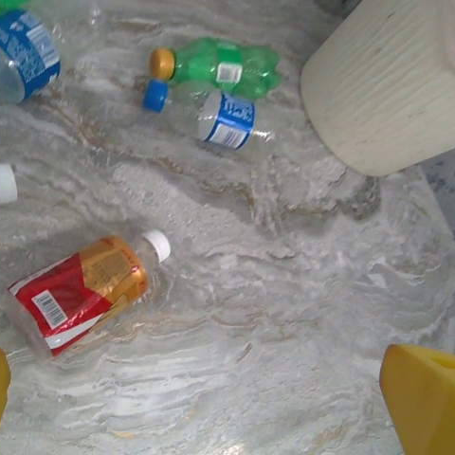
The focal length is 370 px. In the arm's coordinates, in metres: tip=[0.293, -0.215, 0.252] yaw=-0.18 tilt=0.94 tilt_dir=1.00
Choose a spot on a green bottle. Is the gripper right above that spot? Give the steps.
Green bottle: at (226, 66)
Spot straight below the gripper: (55, 377)
Offset right in the image: about 0.127 m
Offset up in the image: about 0.313 m
Image right, in the arm's axes = (cos(yaw), sin(yaw)) = (cos(-0.18), sin(-0.18)) = (0.984, -0.179)
Image up, in the arm's axes = (-sin(yaw), cos(yaw)) = (0.179, 0.984)
Move = offset right * image right + offset up * image up = 0.127 * (0.984, -0.179) + 0.313 * (0.179, 0.984) = (0.181, 0.285) m
Target = tip + move = (0.293, -0.215) + (0.181, 0.285) = (0.474, 0.070) m
Distance to move = sqrt(0.181^2 + 0.285^2) = 0.338 m
Lined up (within 0.02 m)? 0.338 >= 0.02, so no
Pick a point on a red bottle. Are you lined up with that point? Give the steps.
Red bottle: at (83, 289)
Spot straight below the gripper: (55, 377)
Offset right in the image: about 0.004 m
Offset up in the image: about 0.058 m
Image right, in the arm's axes = (cos(yaw), sin(yaw)) = (cos(-0.18), sin(-0.18)) = (0.984, -0.179)
Image up, in the arm's axes = (-sin(yaw), cos(yaw)) = (0.179, 0.984)
Move = offset right * image right + offset up * image up = 0.004 * (0.984, -0.179) + 0.058 * (0.179, 0.984) = (0.014, 0.056) m
Target = tip + move = (0.293, -0.215) + (0.014, 0.056) = (0.307, -0.159) m
Distance to move = sqrt(0.014^2 + 0.056^2) = 0.058 m
Lined up (within 0.02 m)? 0.058 >= 0.02, so no
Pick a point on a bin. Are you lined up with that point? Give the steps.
Bin: at (391, 85)
Spot straight below the gripper: (55, 377)
Offset right in the image: about 0.309 m
Offset up in the image: about 0.308 m
Image right, in the arm's axes = (cos(yaw), sin(yaw)) = (cos(-0.18), sin(-0.18)) = (0.984, -0.179)
Image up, in the arm's axes = (-sin(yaw), cos(yaw)) = (0.179, 0.984)
Move = offset right * image right + offset up * image up = 0.309 * (0.984, -0.179) + 0.308 * (0.179, 0.984) = (0.359, 0.248) m
Target = tip + move = (0.293, -0.215) + (0.359, 0.248) = (0.652, 0.033) m
Distance to move = sqrt(0.359^2 + 0.248^2) = 0.436 m
Lined up (within 0.02 m)? 0.436 >= 0.02, so no
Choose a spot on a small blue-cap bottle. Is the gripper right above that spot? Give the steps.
Small blue-cap bottle: at (226, 122)
Spot straight below the gripper: (55, 377)
Offset right in the image: about 0.129 m
Offset up in the image: about 0.245 m
Image right, in the arm's axes = (cos(yaw), sin(yaw)) = (cos(-0.18), sin(-0.18)) = (0.984, -0.179)
Image up, in the arm's axes = (-sin(yaw), cos(yaw)) = (0.179, 0.984)
Move = offset right * image right + offset up * image up = 0.129 * (0.984, -0.179) + 0.245 * (0.179, 0.984) = (0.171, 0.218) m
Target = tip + move = (0.293, -0.215) + (0.171, 0.218) = (0.464, 0.003) m
Distance to move = sqrt(0.171^2 + 0.218^2) = 0.277 m
Lined up (within 0.02 m)? 0.277 >= 0.02, so no
